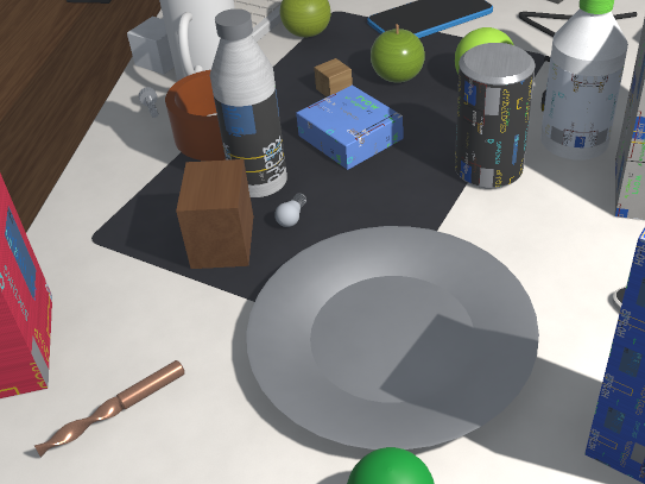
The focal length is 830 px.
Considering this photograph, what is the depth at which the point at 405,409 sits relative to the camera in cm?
59.3

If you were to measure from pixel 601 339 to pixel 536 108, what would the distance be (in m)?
0.32

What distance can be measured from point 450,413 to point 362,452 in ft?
0.22

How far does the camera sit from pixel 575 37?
0.73m

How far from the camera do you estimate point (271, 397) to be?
0.60 meters

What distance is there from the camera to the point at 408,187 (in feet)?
2.58

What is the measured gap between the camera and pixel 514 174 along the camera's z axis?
766 millimetres

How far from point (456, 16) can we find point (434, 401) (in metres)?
0.57

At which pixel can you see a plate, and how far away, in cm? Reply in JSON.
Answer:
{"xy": [392, 338], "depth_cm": 64.6}

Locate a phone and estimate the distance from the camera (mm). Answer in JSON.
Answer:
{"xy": [432, 13], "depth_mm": 1012}

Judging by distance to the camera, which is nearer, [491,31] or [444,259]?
[444,259]

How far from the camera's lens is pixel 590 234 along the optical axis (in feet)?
2.36

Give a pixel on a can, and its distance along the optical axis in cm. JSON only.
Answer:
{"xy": [493, 114], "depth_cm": 71.3}

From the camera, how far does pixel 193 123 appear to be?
31.78 inches

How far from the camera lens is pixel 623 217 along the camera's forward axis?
731 mm

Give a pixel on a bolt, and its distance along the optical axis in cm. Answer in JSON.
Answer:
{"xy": [149, 100], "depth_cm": 90.2}

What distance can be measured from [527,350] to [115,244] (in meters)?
0.38

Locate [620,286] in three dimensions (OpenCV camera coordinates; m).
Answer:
(0.247, 0.037, 0.673)

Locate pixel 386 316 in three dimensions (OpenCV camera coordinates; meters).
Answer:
(0.051, 0.060, 0.663)
